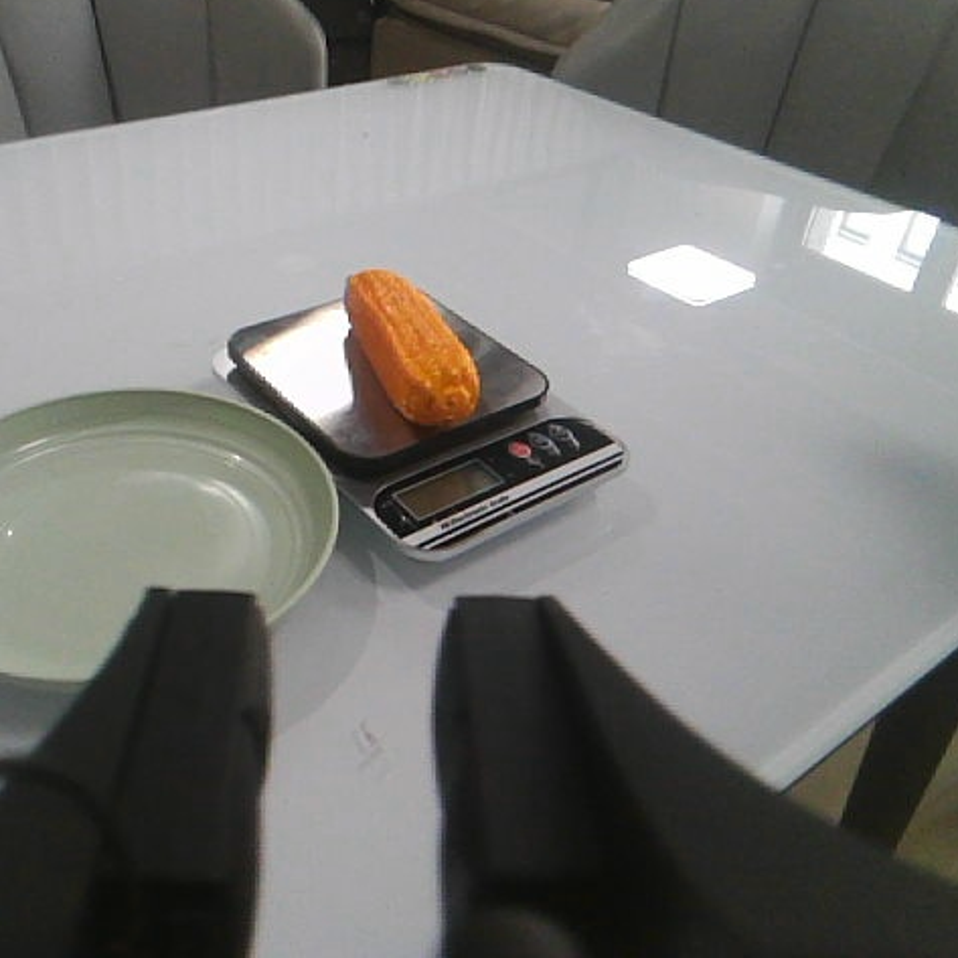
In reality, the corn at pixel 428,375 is 4.2 cm wide.
